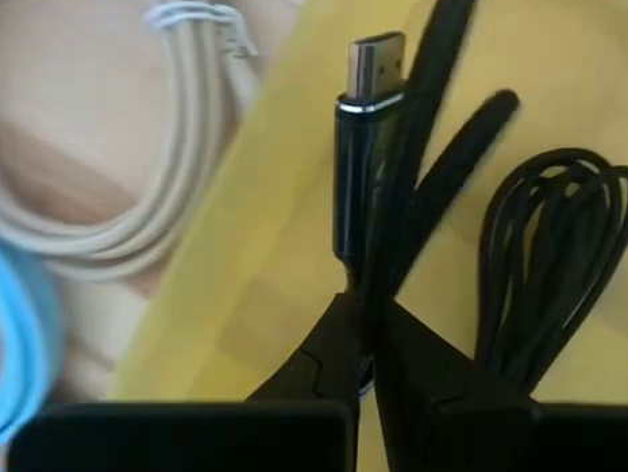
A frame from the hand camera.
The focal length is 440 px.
What depth does the camera see pixel (511, 279) at? Reply in plain English.
The distance from the camera to pixel (511, 279) is 148mm.

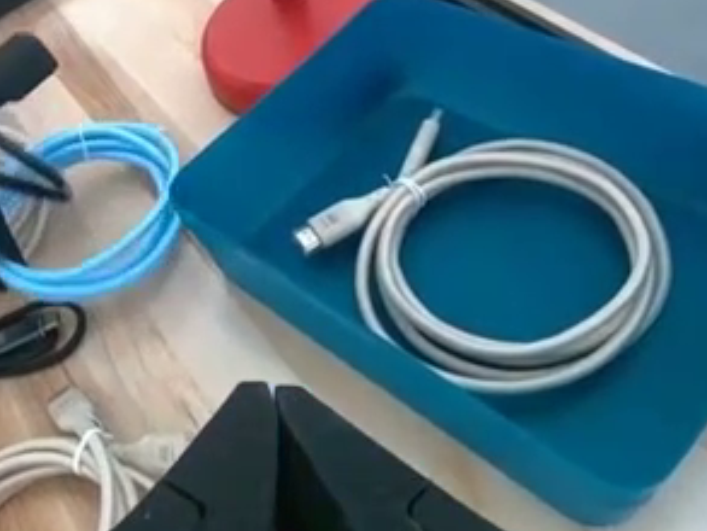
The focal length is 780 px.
What depth does the camera see pixel (686, 384) at? Reply in plain English.
The distance from the camera to pixel (686, 384) is 367mm.

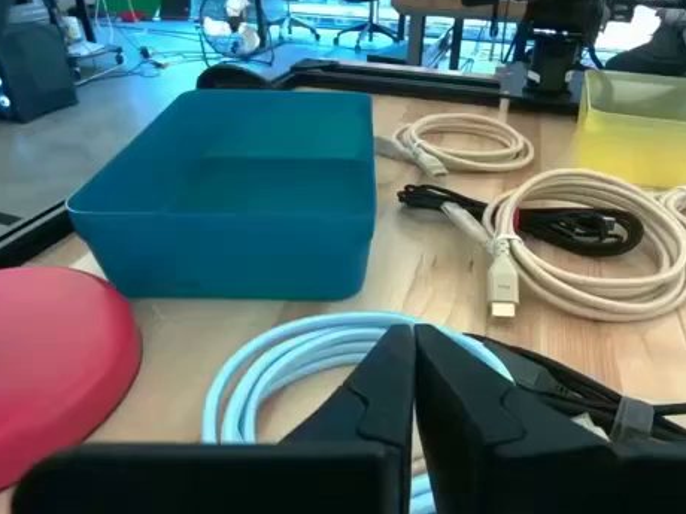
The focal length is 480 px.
What depth does the camera see pixel (442, 37) at? Reply in plain English.
The distance from the camera to pixel (442, 37) is 2856mm.

